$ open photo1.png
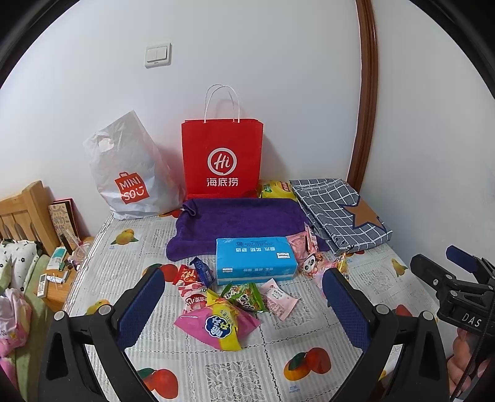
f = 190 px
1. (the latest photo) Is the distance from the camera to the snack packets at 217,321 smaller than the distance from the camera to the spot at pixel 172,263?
Yes
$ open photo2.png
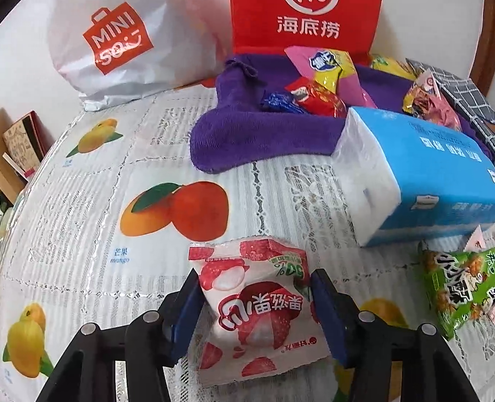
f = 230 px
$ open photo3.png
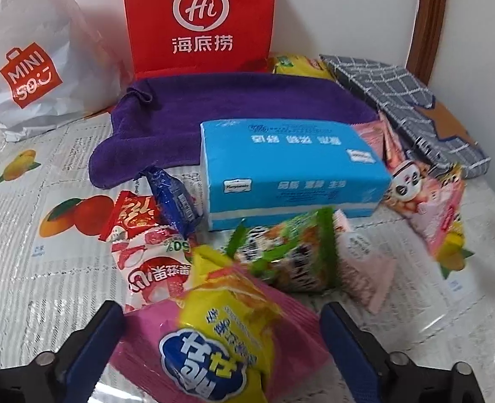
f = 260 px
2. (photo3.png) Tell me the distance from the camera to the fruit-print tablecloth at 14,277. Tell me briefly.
0.154 m or so.
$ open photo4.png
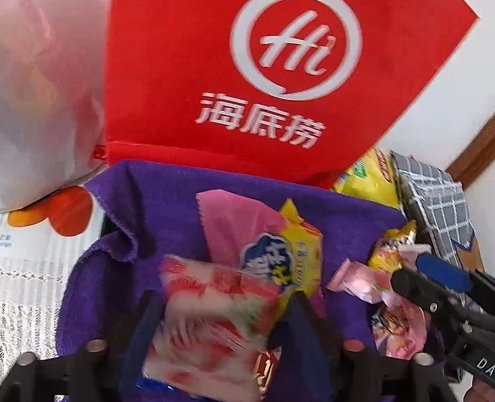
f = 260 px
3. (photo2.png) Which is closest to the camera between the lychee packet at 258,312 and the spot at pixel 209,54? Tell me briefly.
The lychee packet at 258,312, I think.
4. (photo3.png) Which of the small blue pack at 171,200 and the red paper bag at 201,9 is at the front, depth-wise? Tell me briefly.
The small blue pack is the nearer one.
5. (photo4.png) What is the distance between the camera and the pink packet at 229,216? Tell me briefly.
About 0.157 m.
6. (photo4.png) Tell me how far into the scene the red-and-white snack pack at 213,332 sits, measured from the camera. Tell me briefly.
The depth is 0.116 m.
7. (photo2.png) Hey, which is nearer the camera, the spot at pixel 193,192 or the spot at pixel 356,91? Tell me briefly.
The nearer one is the spot at pixel 193,192.
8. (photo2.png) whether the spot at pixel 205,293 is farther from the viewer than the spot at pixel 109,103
No
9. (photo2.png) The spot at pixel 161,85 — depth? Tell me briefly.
0.285 m, roughly.
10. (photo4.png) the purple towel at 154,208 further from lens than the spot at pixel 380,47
Yes
